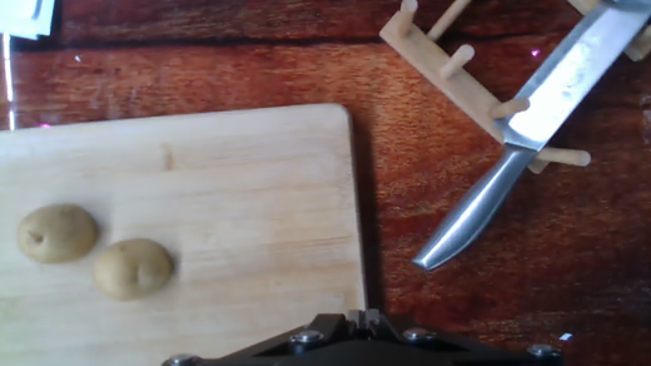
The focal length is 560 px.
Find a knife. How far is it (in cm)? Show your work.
Location: (563, 79)
Opposite edges: (525, 84), (567, 117)
Apparent size = sqrt((567 - 525)^2 + (117 - 84)^2) = 53 px
True size: about 3.9 cm
Distance = focal length * true size / apparent size = 560 * 3.9 / 53 = 41.2 cm
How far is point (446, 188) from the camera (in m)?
0.428
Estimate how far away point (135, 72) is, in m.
0.422
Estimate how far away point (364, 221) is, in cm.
42.8
